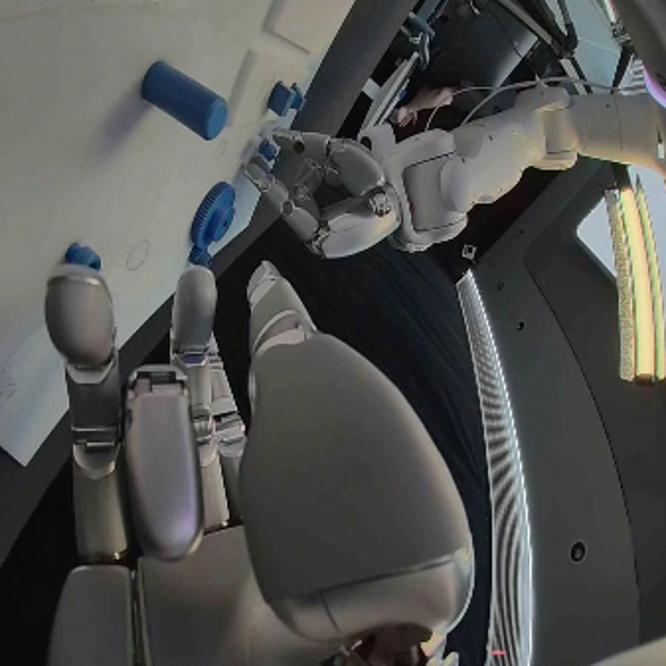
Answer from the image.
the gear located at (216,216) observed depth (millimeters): 231
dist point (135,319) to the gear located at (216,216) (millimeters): 111
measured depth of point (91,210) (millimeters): 86
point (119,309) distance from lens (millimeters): 160
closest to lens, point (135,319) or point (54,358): point (54,358)
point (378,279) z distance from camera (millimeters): 1639
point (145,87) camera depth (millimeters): 77
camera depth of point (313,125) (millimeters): 427
